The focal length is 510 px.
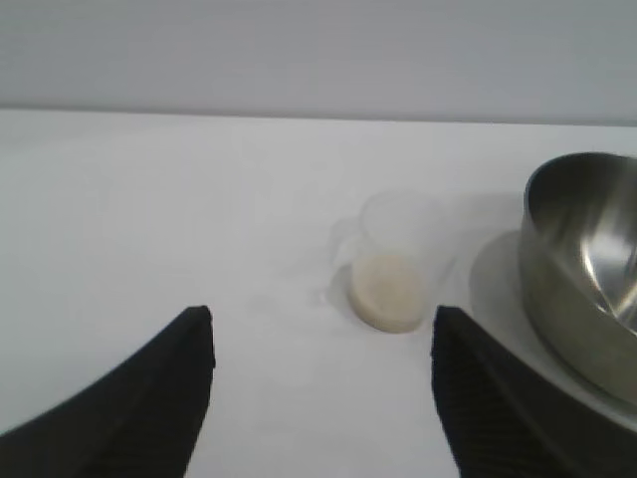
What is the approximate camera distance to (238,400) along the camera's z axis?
0.304 metres

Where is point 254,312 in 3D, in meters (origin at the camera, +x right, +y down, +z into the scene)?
(-0.049, 0.060, 0.355)

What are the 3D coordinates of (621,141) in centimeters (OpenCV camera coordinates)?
(36.1, -10.2, 63.1)

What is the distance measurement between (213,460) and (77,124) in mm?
362

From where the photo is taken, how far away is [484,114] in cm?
61.9

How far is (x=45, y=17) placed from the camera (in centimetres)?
45.9

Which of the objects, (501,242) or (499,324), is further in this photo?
(501,242)

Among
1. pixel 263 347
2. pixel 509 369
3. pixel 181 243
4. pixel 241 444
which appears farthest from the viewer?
pixel 181 243

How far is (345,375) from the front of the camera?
1.073 feet

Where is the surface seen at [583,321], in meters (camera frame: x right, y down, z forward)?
(0.150, 0.055, 0.301)

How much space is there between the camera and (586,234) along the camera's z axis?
1.406 ft

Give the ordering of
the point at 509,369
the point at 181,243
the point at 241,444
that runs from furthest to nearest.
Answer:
the point at 181,243 → the point at 241,444 → the point at 509,369

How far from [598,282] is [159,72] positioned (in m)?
0.442

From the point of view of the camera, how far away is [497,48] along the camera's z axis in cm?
55.7

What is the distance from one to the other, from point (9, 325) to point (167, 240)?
0.117 m

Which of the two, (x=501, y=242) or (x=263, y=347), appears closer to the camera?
(x=263, y=347)

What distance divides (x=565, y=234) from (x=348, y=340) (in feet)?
0.684

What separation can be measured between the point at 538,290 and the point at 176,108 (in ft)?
1.298

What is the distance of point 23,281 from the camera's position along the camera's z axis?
349 millimetres

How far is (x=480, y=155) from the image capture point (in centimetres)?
56.0

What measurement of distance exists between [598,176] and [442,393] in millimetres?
362

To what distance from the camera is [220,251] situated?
0.395m
